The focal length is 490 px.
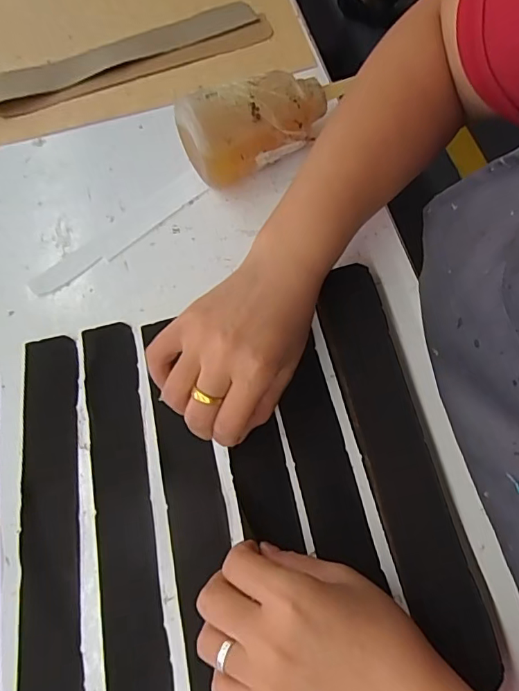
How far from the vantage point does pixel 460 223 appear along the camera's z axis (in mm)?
264

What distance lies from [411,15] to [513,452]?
11.34 inches

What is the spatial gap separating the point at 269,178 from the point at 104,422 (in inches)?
9.03

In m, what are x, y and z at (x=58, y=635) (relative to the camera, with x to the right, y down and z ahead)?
(-0.114, 0.171, 0.293)

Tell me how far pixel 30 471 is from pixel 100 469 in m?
0.04

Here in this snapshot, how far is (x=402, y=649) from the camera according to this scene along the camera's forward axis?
0.21m

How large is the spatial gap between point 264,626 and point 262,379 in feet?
0.40

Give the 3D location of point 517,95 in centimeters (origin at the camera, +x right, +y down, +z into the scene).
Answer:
(14.9, -14.2, 26.7)

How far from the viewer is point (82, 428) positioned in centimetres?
34.6

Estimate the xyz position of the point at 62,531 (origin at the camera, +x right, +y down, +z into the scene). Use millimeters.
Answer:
(-121, 119, 319)

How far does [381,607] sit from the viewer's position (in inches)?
8.94

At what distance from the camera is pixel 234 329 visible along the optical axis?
27.7cm

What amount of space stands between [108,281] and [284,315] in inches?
6.66

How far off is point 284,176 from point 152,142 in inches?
4.71

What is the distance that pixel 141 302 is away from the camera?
14.93 inches

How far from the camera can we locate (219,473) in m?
0.32

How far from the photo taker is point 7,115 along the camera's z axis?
46.7 centimetres

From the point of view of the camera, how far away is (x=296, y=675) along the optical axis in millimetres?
211
